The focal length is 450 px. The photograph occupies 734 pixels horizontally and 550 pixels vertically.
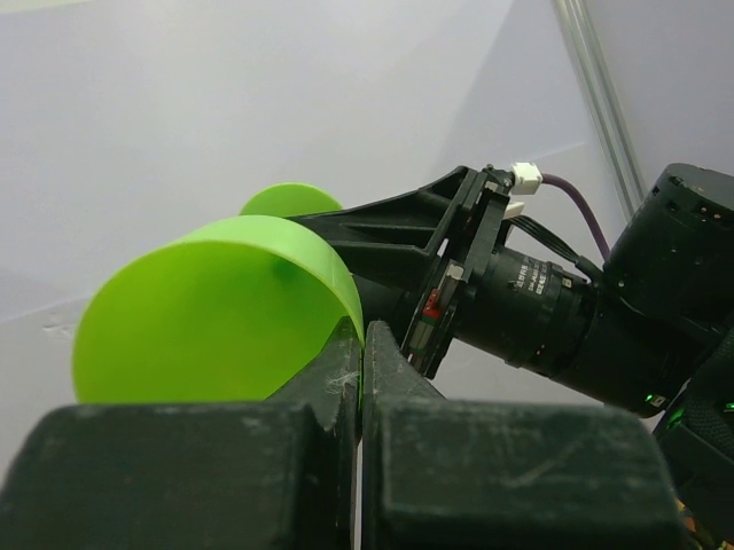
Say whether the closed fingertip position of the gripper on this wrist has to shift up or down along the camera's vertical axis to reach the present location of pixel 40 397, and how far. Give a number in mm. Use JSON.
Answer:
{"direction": "down", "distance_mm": 120}

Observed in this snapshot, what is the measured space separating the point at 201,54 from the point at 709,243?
60.1 centimetres

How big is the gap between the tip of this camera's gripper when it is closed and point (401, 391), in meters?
0.064

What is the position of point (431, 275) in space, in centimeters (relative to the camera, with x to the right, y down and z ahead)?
(3.1, -0.1, 21.4)

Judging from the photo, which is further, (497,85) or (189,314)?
(497,85)

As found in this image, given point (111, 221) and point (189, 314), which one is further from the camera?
point (111, 221)

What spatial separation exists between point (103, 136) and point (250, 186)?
18.2cm

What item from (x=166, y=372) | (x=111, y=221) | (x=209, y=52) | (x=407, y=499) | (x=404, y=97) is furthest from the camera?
(x=404, y=97)

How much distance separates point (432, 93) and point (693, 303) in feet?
1.809

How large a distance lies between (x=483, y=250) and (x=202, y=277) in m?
0.130

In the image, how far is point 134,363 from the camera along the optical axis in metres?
0.136

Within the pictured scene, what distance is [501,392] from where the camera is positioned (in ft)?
2.156

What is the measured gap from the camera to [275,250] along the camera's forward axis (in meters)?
0.112

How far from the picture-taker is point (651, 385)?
8.20 inches

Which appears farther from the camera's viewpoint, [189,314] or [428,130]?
[428,130]

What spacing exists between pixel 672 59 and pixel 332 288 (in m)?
0.723

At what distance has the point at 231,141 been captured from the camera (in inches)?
22.87

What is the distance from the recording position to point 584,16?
0.699m

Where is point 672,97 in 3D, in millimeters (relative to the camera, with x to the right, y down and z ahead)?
(433, -254, 630)

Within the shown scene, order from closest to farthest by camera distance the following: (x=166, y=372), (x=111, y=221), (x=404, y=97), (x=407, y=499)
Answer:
(x=407, y=499)
(x=166, y=372)
(x=111, y=221)
(x=404, y=97)

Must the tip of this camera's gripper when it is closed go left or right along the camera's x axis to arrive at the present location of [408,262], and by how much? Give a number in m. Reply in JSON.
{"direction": "right", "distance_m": 0.020}

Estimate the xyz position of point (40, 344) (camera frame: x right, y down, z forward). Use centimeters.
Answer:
(-37.5, 7.7, 51.0)

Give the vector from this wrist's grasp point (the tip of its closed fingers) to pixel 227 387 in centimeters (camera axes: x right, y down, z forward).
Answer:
(-4.6, 2.2, 0.6)

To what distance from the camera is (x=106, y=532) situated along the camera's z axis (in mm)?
29

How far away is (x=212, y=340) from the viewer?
0.158 m

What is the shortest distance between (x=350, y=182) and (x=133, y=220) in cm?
27.9

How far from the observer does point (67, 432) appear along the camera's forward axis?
33mm
